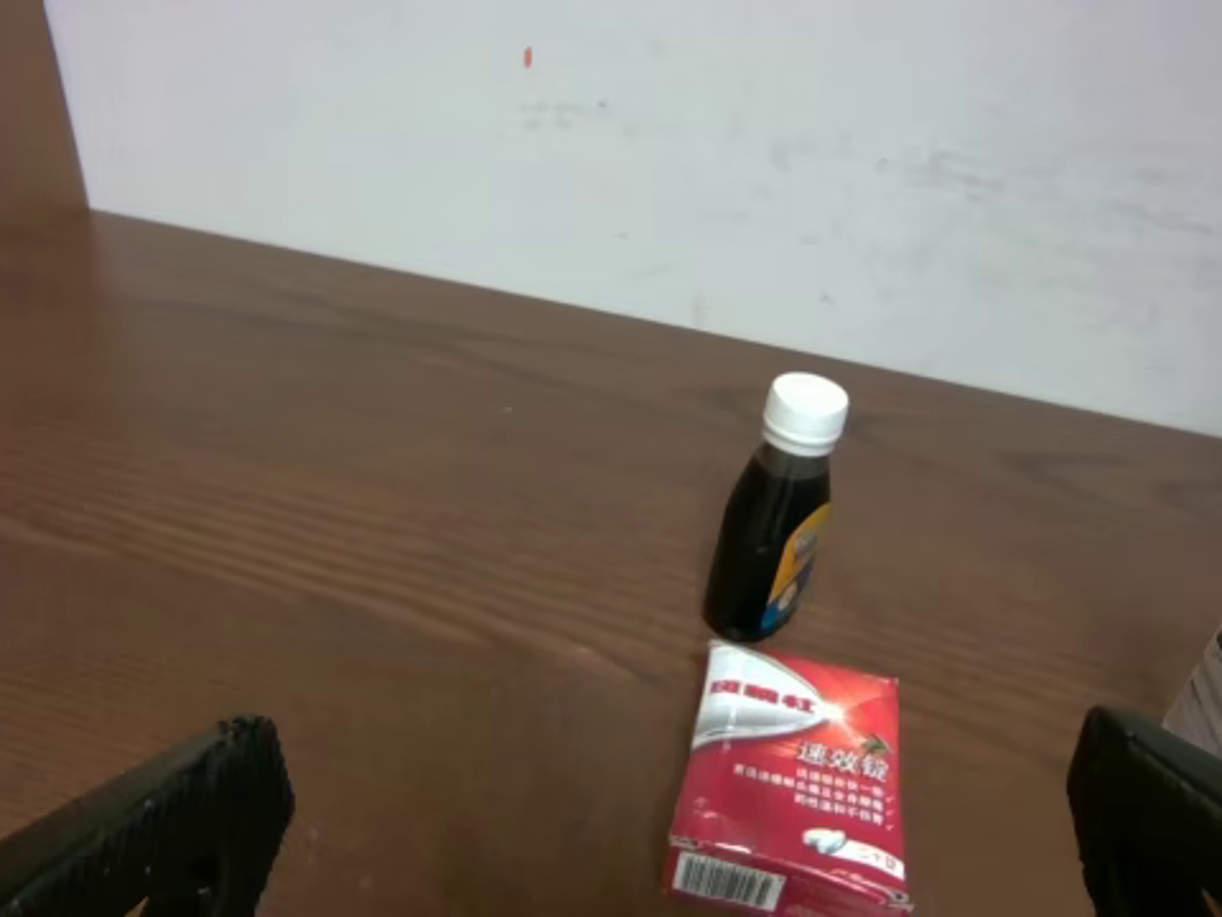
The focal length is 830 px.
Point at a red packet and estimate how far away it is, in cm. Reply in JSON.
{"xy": [787, 829], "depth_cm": 23.7}
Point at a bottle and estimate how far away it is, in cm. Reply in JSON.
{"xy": [775, 513], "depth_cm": 32.1}
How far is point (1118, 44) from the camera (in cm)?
47.0
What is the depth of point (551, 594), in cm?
35.8
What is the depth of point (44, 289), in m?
0.53
